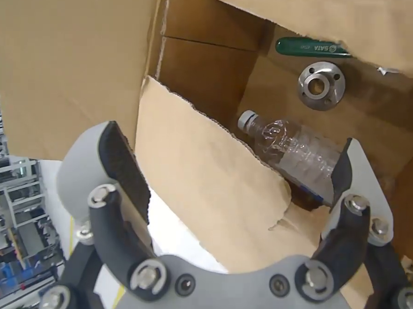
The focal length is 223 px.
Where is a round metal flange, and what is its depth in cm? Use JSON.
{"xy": [322, 85], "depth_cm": 27.0}
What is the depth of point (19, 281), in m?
4.040
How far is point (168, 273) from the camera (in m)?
0.061
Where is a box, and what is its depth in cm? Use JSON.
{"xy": [61, 22], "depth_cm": 16.7}
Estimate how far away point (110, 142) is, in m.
0.096
